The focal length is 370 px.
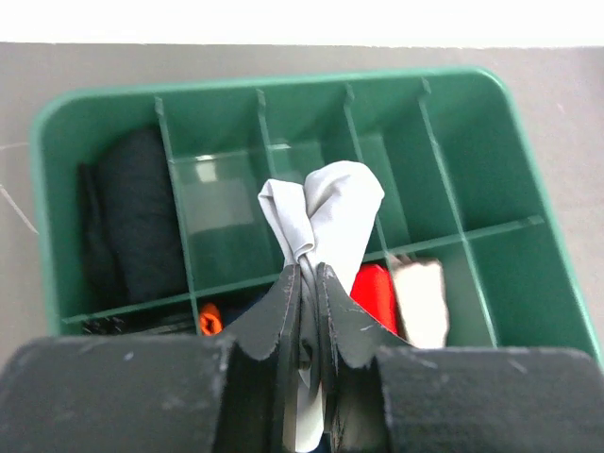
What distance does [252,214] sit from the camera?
0.285 meters

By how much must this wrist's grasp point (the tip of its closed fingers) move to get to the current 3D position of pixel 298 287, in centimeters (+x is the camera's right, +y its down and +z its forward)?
(-0.4, 0.0, -3.2)

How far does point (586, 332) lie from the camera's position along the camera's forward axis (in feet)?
0.776

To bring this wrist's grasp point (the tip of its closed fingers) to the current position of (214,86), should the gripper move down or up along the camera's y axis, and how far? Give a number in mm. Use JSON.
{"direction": "up", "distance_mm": 103}

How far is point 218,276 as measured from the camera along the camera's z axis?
0.267m

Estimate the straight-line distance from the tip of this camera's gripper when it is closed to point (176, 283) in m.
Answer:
0.093

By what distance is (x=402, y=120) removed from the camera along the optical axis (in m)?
0.303

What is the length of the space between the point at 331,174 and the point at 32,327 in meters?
0.222

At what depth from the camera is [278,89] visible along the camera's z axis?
23.6 cm

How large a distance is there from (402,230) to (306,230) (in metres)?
0.180

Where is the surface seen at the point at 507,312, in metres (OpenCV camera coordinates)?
(0.159, 0.068, 0.291)

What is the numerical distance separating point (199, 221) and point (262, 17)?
209mm

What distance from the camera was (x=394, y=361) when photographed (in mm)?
33

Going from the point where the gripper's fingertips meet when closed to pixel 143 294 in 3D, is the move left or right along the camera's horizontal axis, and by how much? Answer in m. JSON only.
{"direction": "left", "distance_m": 0.088}

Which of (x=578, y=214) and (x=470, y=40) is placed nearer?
(x=578, y=214)

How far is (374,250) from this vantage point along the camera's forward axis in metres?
0.246

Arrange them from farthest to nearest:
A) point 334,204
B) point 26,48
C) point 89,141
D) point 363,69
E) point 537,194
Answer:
point 363,69 > point 26,48 > point 537,194 > point 89,141 > point 334,204

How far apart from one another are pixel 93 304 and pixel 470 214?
0.936 feet

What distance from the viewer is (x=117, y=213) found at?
0.212m

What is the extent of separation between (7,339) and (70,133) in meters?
0.143

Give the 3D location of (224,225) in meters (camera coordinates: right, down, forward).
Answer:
(-0.062, -0.002, 0.278)

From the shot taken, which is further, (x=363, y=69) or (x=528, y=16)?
(x=528, y=16)

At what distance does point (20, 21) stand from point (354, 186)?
319 millimetres

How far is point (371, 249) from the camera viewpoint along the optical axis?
248 mm

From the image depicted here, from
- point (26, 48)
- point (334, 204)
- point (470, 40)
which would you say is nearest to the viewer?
point (334, 204)

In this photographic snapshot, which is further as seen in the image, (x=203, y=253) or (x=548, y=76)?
(x=548, y=76)

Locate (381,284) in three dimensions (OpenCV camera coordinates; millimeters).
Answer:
(45, 34, 222)
